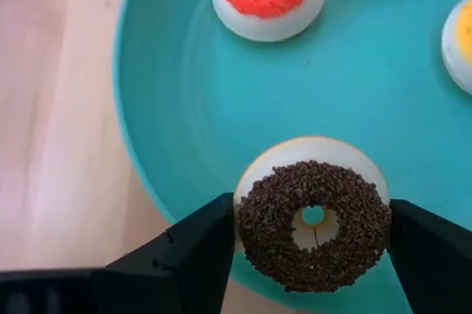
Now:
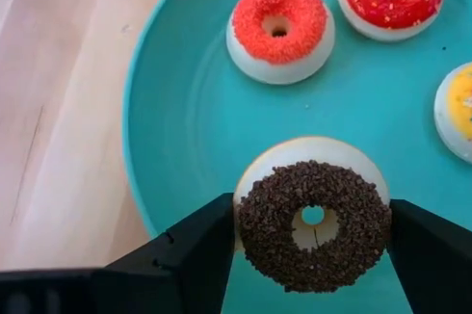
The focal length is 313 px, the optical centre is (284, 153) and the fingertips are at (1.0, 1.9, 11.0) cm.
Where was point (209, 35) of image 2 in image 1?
out of view
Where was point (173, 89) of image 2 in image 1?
[164, 58]
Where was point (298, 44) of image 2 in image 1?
out of view
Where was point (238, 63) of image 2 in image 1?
[226, 21]
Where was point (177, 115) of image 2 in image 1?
[172, 87]
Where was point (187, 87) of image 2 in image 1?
[178, 55]
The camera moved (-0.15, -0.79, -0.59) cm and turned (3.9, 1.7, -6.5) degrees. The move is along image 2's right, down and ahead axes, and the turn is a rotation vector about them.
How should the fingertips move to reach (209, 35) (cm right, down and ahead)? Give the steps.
Match in image 1: out of view, so can't triangulate
Depth by eye ~ 14.9 cm
Right of the camera = (x - centre x) * depth / focal length = (209 - 284) * 14.9 / 313 = -3.6 cm
Down from the camera = (y - centre y) * depth / focal length = (35 - 153) * 14.9 / 313 = -5.6 cm
Offset = (right, down, depth) - fingertips = (-3.6, -5.6, 14.9) - (1.0, 1.9, 11.0) = (-4.6, -7.5, 3.9) cm
Between the fingers? no
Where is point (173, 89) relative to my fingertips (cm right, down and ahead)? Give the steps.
Match in image 1: (164, 58)
Lens distortion: small
With the camera's turn undone = (164, 58) rotated by (-3.9, -1.7, 6.5) degrees = (166, 67)
Shift in y = 67 - 89 = -22 px
Pixels from centre = 67 - 153 = -86 px
Depth = (focal length * move down - pixels from centre * move ahead) / shift = (313 * (-0.79) - (-86) * (-0.59)) / (-22) = (-247.27 - 50.74) / (-22) = -298.01 / (-22) = 13.5 cm
Right of the camera = (x - centre x) * depth / focal length = (173 - 284) * 13.5 / 313 = -4.8 cm
Down from the camera = (y - centre y) * depth / focal length = (89 - 153) * 13.5 / 313 = -2.8 cm
Offset = (right, down, depth) - fingertips = (-4.8, -2.8, 13.5) - (1.0, 1.9, 11.0) = (-5.8, -4.7, 2.5) cm
Between the fingers? no
